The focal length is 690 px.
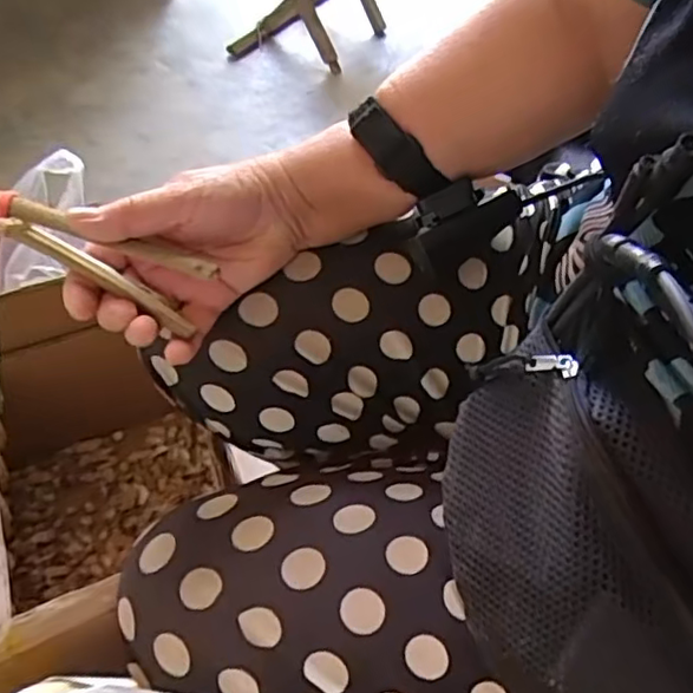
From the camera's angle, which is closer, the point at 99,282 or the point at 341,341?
the point at 99,282

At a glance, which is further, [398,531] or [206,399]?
[206,399]

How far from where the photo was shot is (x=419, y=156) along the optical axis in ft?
1.25

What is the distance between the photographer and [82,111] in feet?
4.53

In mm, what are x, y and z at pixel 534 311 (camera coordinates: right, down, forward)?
(117, -22, 416)

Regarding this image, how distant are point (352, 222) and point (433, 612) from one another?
0.734ft

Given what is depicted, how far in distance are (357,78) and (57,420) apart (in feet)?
3.06

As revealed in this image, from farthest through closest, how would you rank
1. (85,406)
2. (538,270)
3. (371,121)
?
(85,406) → (538,270) → (371,121)

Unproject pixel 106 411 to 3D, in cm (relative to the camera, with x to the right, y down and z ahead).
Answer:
(-28.9, 7.6, 87.6)

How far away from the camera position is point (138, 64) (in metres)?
1.50

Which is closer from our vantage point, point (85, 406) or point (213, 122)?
point (85, 406)

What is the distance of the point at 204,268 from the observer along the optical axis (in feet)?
1.25

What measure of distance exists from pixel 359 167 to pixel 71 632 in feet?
1.27

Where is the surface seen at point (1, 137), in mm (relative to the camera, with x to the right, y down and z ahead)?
(-637, -392, 1314)

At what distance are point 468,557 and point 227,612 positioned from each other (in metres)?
0.14

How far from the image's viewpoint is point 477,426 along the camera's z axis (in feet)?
1.11

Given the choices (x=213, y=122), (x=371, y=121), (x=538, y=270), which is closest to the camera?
(x=371, y=121)

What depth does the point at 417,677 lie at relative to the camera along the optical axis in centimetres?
35.1

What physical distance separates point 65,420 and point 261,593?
1.836 feet

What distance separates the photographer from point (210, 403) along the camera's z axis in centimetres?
45.9

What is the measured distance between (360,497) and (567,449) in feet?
0.52

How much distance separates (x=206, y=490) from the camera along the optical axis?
2.683 ft

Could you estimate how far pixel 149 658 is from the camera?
0.40 m
